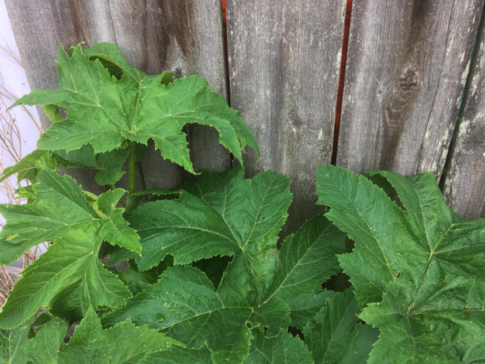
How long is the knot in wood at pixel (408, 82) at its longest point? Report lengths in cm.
3.4 cm or so.
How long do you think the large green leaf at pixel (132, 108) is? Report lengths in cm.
About 25.6 cm, I think.
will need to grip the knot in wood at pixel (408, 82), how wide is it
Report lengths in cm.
Just about 2.0 cm.
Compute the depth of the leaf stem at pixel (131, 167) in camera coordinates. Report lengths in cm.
The leaf stem at pixel (131, 167) sits about 63.2 cm away.
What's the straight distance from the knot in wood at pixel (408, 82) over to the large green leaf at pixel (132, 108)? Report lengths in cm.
Looks like 30.5 cm.
